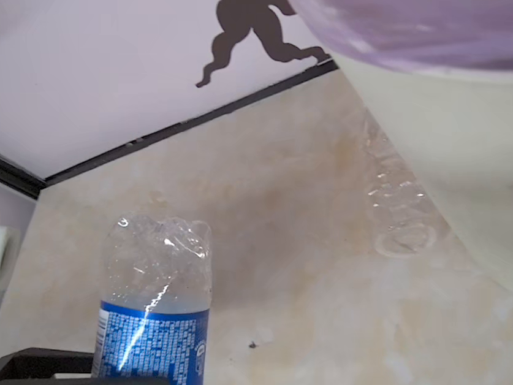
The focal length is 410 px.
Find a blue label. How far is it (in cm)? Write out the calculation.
Location: (154, 345)
Opposite edges: (100, 345), (204, 353)
Span in the image = √((204 - 100)² + (353 - 345)²) = 104 px
True span ≈ 5.3 cm
Distance from the camera = focal length × true span / span in the image = 410 × 5.3 / 104 = 20.9 cm
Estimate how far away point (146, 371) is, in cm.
20.8
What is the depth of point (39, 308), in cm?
62.6
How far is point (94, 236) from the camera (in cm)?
61.8
